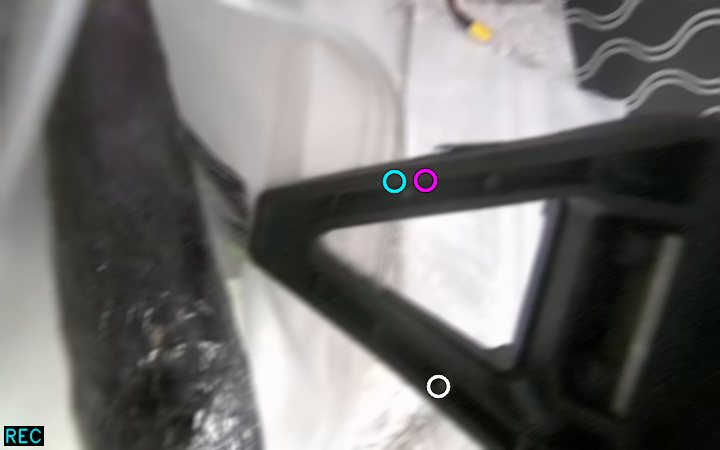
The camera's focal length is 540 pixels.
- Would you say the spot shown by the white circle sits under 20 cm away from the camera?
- yep
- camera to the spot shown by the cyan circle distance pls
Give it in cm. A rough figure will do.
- approx. 11 cm
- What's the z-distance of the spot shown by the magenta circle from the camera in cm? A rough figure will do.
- approx. 11 cm
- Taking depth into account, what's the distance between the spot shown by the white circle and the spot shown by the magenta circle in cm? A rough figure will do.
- approx. 4 cm
